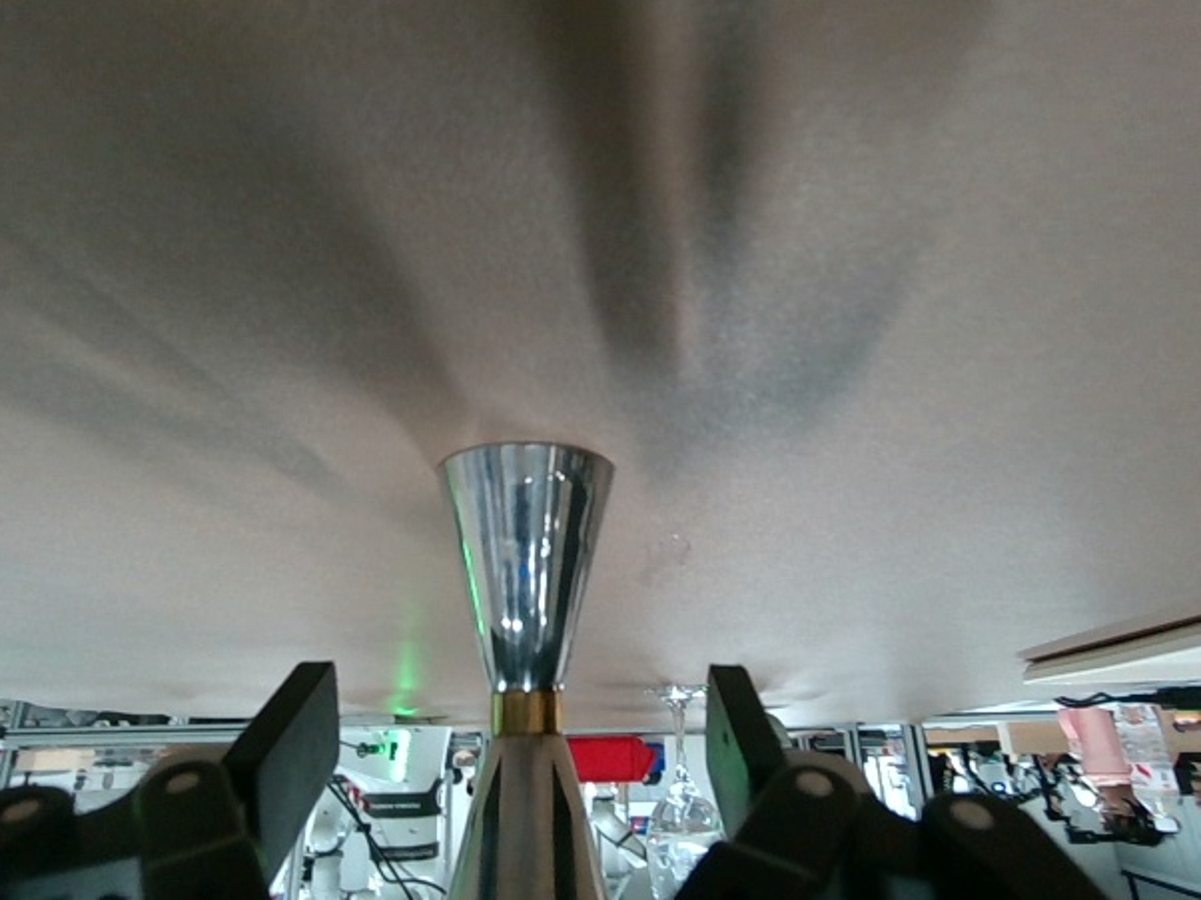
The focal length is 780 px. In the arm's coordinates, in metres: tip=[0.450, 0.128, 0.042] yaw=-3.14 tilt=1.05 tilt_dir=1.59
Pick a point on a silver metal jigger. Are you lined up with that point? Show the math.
Silver metal jigger: at (525, 559)
Where the gripper would land, going straight down: (517, 491)
Offset right in the image ≈ 0.002 m
Offset up in the image ≈ 0.015 m, ignoring height (the point only appears below the landing spot because of the viewpoint)
Image right, in the arm's axes = (cos(yaw), sin(yaw)) = (cos(-3.14), sin(-3.14)) = (-1.000, -0.002)
Image up, in the arm's axes = (-sin(yaw), cos(yaw)) = (0.002, -1.000)
Move = offset right * image right + offset up * image up = 0.002 * (-1.000, -0.002) + 0.015 * (0.002, -1.000) = (-0.002, -0.015) m
Target = tip + move = (0.450, 0.128) + (-0.002, -0.015) = (0.448, 0.113) m
Length of the move = sqrt((-0.002)^2 + (-0.015)^2) = 0.015 m
Lined up (within 0.02 m)? 0.015 < 0.02, so yes
